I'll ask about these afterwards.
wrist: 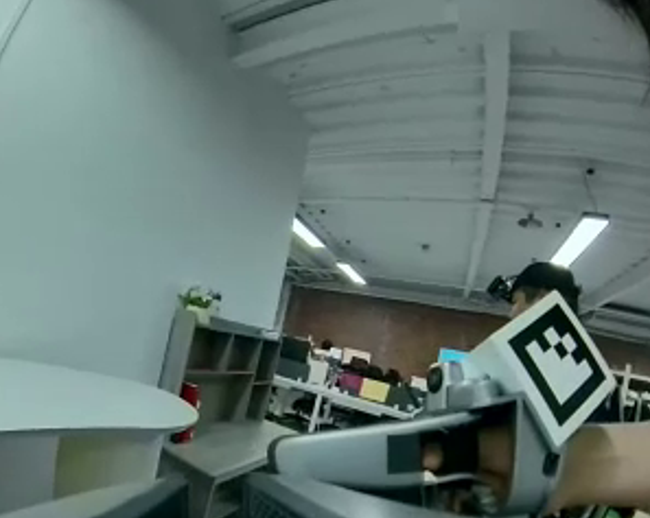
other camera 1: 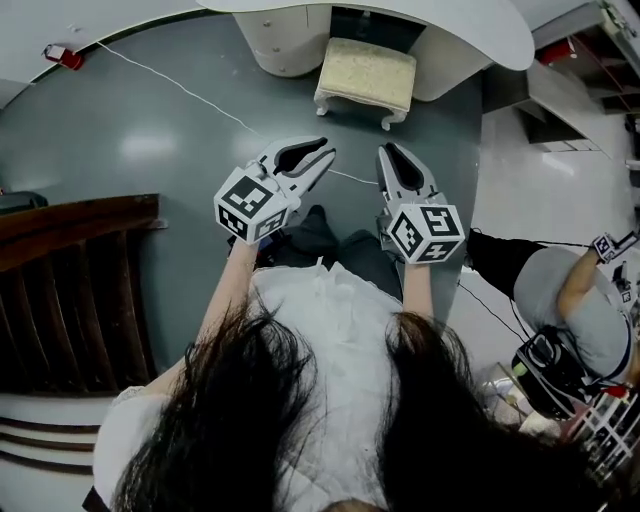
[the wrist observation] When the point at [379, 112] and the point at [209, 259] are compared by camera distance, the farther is the point at [379, 112].
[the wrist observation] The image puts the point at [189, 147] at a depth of 136 cm.
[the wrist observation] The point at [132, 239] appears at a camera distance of 112 cm.
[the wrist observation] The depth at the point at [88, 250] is 95 cm.
